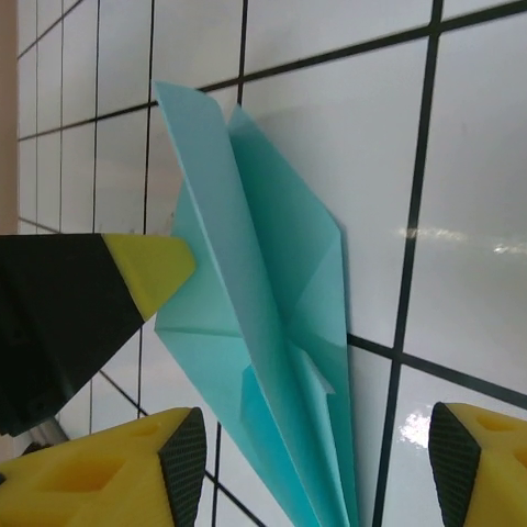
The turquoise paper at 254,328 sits 0.061m from the gripper's fingertips.
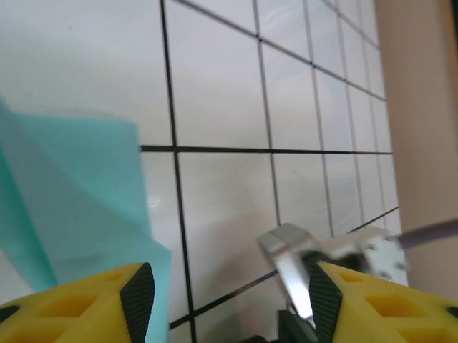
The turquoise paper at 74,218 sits 0.080m from the gripper's fingertips.
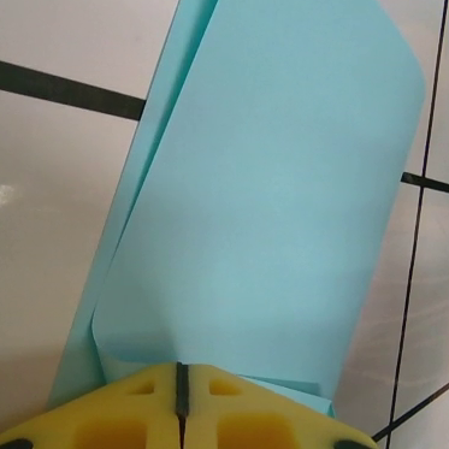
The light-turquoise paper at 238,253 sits 0.032m from the gripper's fingertips.
